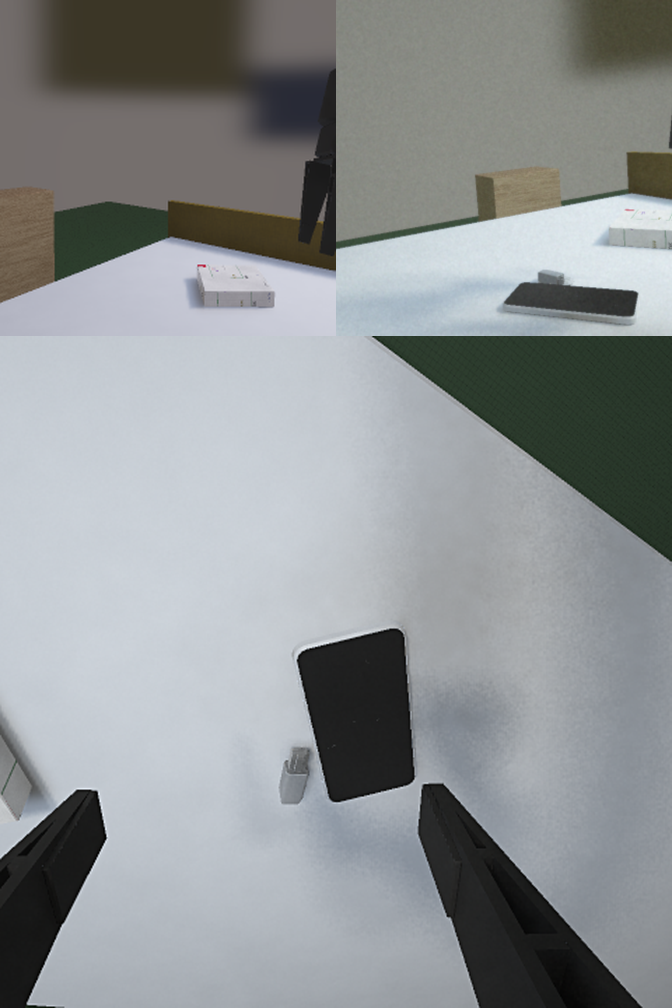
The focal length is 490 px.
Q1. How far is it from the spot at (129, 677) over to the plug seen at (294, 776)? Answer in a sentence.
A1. The estimated distance from the plug seen at (294, 776) to the spot at (129, 677) is 126 mm.

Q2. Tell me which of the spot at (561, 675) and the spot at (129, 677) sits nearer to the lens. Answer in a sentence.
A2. Comparing the spot at (561, 675) and the spot at (129, 677), the smaller distance from the camera belongs to the spot at (129, 677).

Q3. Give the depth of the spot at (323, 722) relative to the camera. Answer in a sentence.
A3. Judging by eye, the spot at (323, 722) is 319 mm from the camera.

